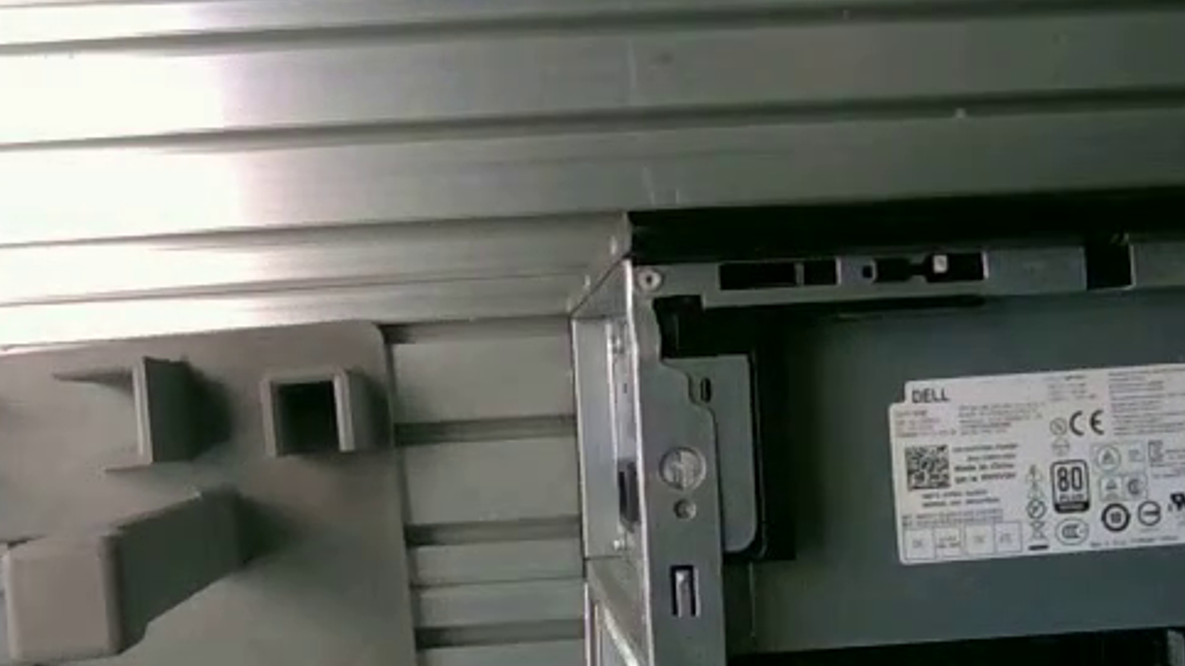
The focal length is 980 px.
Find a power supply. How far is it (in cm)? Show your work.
Pixel: (1011, 487)
Edge pixels: (990, 301), (1007, 635)
Size in pixels = √((1007 - 990)² + (635 - 301)²) = 334 px
Actual size ≈ 7.8 cm
Distance = focal length × actual size / size in pixels = 980 × 7.8 / 334 = 22.9 cm
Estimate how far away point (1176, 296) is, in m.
0.23
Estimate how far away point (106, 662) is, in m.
0.37
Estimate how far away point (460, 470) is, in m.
0.38
